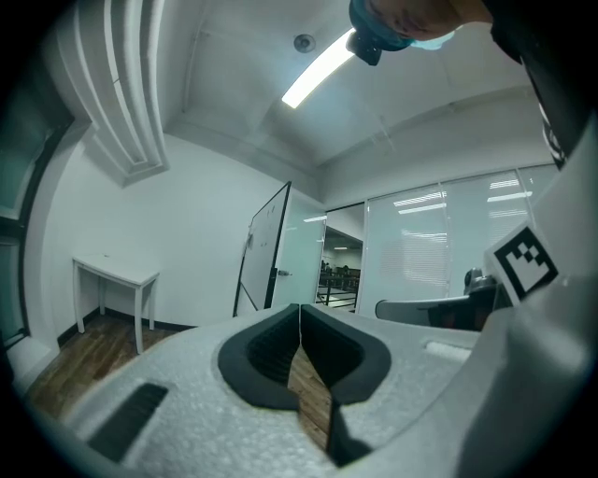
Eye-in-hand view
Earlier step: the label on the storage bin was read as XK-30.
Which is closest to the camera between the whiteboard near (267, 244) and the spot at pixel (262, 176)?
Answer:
The whiteboard near (267, 244) is in front.
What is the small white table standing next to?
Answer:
The small table stands next to a plain white wall.
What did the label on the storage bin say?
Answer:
XK-30
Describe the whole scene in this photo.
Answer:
A wide-angle camera looks past a gripper with dark jaws into a bright, mostly empty room. There is a small table on the left, a whiteboard near an open doorway, and frosted-looking panels on the right. Part of a person's head shows at the top, near a long ceiling light.
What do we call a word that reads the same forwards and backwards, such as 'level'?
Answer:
Such a word is called a palindrome.
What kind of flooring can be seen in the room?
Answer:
Brown wood-look flooring
